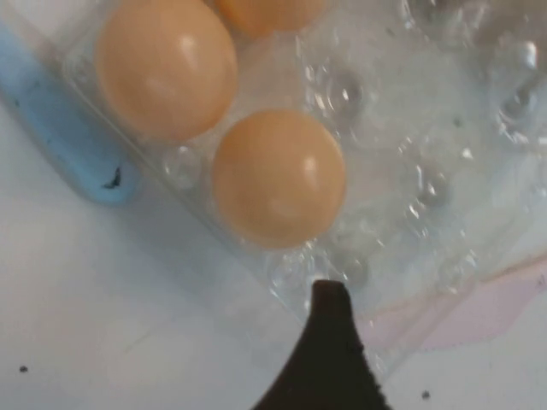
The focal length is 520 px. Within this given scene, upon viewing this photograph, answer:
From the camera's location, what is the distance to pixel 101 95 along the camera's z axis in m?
0.211

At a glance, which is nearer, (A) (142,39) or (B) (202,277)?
(A) (142,39)

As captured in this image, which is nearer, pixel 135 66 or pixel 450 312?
pixel 135 66

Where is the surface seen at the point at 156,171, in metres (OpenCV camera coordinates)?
(-0.049, -0.016, 0.216)

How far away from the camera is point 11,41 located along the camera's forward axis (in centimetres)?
20.5

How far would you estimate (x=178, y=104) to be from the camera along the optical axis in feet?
0.528

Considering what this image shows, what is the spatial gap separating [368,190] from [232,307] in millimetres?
77

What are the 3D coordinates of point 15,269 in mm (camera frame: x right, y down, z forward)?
(-106, 24, 214)

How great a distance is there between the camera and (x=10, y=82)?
0.206m

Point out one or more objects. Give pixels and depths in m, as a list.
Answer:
- egg (277,178): 0.161 m

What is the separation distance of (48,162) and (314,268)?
0.118 meters

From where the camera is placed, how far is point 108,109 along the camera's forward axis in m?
0.212

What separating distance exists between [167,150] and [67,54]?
0.054 m

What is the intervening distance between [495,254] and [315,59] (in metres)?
0.114

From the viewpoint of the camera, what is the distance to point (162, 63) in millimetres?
155

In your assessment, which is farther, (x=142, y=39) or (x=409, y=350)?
(x=409, y=350)

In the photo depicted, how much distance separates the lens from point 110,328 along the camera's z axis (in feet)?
0.719

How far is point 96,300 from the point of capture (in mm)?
218
